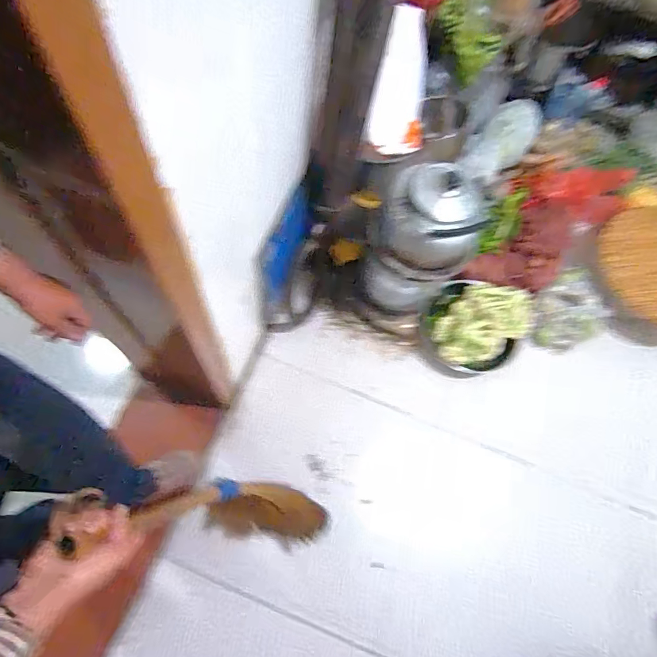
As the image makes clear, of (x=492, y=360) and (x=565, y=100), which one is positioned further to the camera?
(x=565, y=100)

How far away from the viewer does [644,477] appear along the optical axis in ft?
4.530

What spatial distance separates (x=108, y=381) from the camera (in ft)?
4.163

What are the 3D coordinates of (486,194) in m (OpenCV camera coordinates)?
(0.380, -0.322, 1.045)

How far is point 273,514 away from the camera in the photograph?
1.185m

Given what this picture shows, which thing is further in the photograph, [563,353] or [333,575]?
[563,353]

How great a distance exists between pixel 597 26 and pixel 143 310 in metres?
1.961

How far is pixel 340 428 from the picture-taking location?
1339 millimetres

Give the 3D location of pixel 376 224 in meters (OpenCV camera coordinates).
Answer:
(0.118, -0.257, 1.068)

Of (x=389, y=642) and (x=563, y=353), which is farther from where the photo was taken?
(x=563, y=353)

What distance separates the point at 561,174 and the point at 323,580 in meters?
1.676

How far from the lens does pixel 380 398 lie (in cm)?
136.6

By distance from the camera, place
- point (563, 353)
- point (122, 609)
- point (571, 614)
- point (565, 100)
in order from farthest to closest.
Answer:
point (565, 100)
point (563, 353)
point (571, 614)
point (122, 609)

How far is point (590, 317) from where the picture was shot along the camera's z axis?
147.6cm

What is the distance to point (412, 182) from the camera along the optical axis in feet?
3.257

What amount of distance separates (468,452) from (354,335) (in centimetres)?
51.0

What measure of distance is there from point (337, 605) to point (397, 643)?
0.175 metres

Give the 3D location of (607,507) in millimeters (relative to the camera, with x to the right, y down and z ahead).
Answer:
(858, 554, 1344)

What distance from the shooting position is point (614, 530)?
1.310m

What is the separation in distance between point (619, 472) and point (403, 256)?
103.1 centimetres

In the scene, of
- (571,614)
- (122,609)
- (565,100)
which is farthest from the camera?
(565,100)

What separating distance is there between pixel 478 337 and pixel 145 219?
109.0 cm

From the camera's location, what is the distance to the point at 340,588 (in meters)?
1.138
